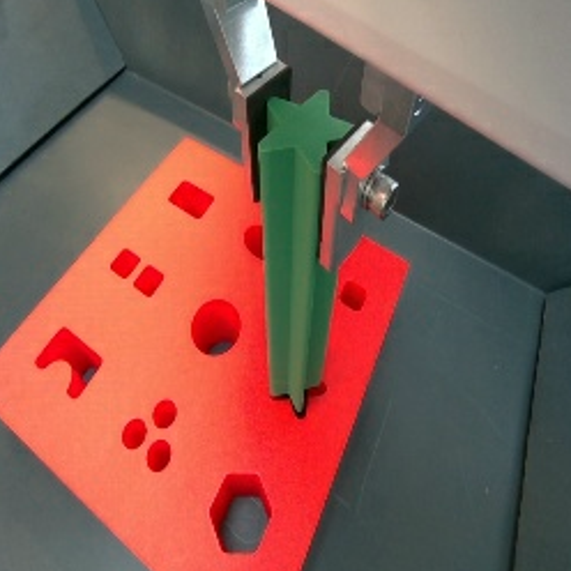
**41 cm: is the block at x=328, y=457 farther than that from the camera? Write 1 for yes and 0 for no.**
0

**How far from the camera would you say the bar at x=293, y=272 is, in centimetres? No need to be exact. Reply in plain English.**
Maybe 16 cm.

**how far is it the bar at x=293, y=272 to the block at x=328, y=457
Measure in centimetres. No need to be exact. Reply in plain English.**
Roughly 11 cm.

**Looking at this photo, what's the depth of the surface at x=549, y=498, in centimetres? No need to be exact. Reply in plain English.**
About 25 cm.

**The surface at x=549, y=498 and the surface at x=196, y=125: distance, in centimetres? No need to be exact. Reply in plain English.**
Around 43 cm.

